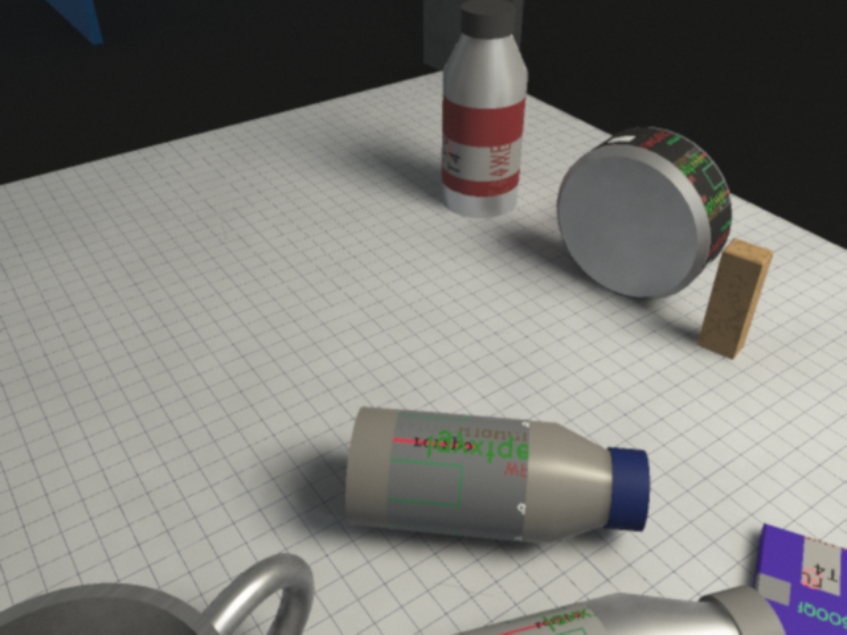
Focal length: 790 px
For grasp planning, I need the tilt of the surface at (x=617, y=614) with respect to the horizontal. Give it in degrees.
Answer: 19°
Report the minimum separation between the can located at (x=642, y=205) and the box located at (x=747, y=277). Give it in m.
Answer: 0.010 m
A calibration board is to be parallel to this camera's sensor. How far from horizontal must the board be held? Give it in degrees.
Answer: 52°
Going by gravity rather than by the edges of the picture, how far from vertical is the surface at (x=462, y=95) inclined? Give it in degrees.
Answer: 0°
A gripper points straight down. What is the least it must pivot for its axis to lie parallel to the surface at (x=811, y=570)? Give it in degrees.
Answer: 90°
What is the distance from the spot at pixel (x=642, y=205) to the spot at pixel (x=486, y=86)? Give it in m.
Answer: 0.116 m
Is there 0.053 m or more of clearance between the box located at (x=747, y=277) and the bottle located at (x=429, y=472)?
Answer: yes
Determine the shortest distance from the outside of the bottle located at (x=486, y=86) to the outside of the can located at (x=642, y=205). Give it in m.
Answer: 0.052 m
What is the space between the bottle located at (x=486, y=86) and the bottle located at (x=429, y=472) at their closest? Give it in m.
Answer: 0.204 m
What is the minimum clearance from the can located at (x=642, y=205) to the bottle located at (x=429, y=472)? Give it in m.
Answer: 0.123 m
